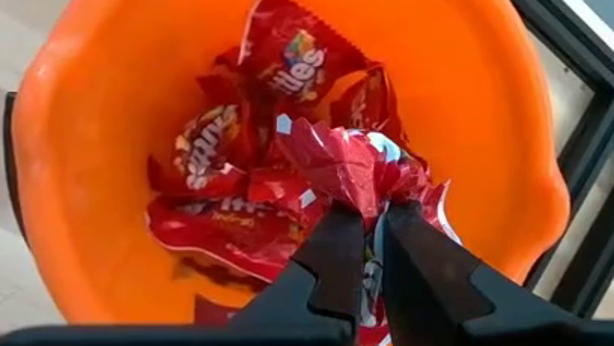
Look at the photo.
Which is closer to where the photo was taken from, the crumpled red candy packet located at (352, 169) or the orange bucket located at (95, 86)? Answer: The crumpled red candy packet
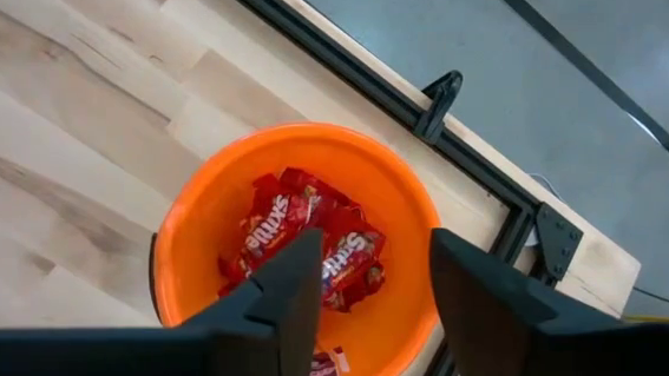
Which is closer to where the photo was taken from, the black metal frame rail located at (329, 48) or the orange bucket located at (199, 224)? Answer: The orange bucket
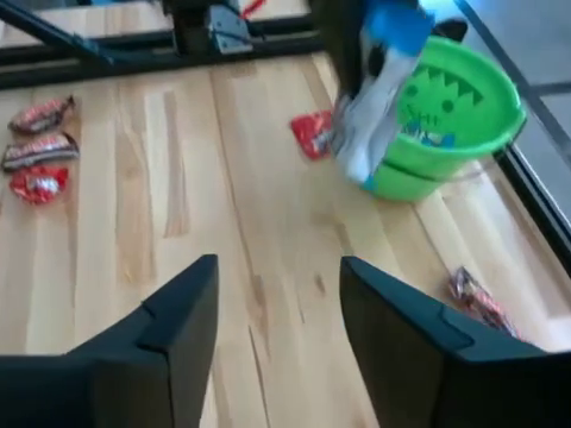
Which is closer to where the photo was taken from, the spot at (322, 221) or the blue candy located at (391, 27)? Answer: The blue candy located at (391, 27)
